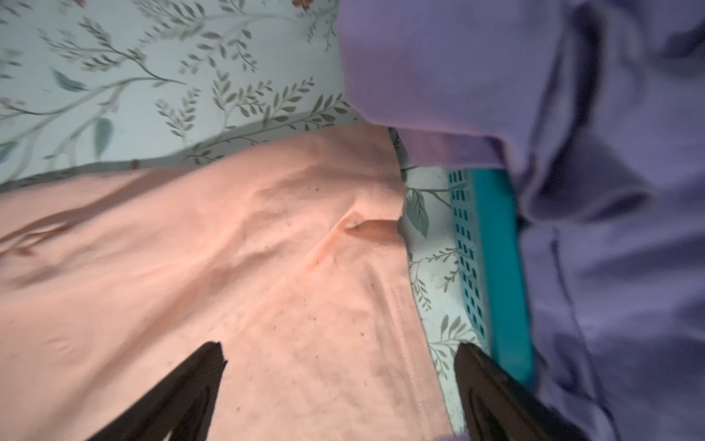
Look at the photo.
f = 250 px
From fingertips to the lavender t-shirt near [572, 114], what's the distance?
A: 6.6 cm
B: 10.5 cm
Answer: B
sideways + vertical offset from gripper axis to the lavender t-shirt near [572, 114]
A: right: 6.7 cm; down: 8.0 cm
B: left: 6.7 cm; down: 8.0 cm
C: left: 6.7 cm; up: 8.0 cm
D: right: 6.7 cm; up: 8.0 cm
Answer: D
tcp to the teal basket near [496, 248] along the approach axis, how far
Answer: 0.6 cm
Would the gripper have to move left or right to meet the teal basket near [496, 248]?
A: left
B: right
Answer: B
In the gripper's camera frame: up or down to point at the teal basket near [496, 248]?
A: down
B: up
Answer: B
